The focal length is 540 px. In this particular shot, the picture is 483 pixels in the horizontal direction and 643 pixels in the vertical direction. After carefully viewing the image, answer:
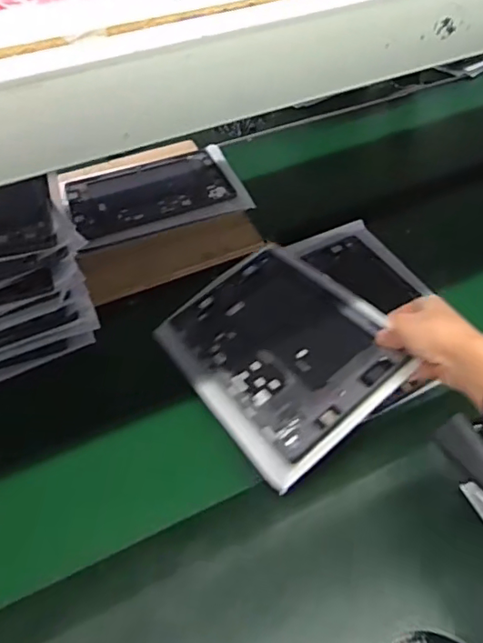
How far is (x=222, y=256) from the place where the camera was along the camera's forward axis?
2.563 feet

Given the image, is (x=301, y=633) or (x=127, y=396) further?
(x=127, y=396)

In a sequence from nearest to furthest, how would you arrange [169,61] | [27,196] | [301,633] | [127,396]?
1. [169,61]
2. [301,633]
3. [27,196]
4. [127,396]

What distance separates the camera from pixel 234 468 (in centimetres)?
57.7

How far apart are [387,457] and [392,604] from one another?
0.130 m

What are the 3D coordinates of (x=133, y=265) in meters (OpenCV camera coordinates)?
(-0.156, -0.093, 0.779)

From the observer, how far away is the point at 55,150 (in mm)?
238

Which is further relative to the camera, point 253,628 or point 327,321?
point 327,321

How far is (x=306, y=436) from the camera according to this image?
1.745 ft

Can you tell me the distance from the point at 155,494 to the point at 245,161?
0.592 m

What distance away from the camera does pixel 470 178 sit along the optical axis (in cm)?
85.6

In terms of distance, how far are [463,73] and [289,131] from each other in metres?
0.436

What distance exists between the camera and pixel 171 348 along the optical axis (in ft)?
2.198

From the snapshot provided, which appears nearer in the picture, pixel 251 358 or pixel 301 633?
pixel 301 633

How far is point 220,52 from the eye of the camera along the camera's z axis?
9.58 inches

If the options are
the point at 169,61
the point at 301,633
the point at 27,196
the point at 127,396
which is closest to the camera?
the point at 169,61

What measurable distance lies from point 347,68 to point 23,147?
176 millimetres

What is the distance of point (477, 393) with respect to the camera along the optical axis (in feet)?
1.475

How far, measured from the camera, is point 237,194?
33.05 inches

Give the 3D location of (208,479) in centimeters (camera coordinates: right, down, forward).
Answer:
(-3.1, 14.4, 57.8)

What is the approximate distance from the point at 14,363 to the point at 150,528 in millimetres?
253

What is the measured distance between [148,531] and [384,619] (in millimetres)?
223

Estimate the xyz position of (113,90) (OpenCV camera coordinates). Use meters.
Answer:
(-0.059, -0.109, 0.233)
